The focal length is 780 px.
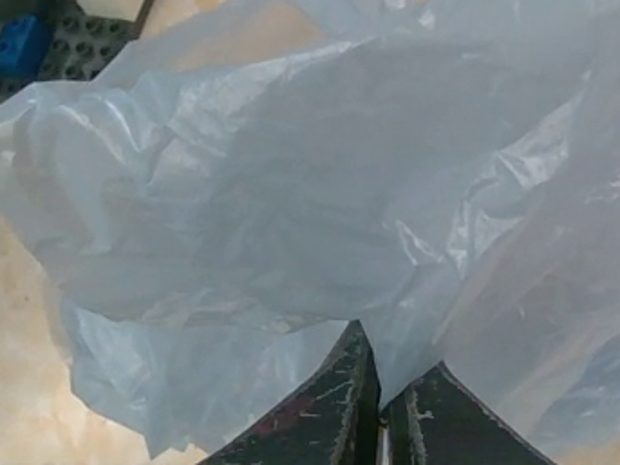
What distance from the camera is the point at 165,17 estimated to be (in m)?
0.486

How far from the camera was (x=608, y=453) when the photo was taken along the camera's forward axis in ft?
1.125

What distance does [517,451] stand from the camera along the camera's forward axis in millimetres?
80

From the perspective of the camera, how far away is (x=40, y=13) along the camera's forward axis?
19.22 inches

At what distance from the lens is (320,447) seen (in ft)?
0.271

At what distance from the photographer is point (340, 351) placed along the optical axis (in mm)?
117

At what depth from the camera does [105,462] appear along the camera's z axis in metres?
0.397

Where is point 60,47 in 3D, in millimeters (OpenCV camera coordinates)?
(-145, -109, 479)

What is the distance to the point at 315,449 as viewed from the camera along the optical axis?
82 millimetres

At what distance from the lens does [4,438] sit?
0.413 m
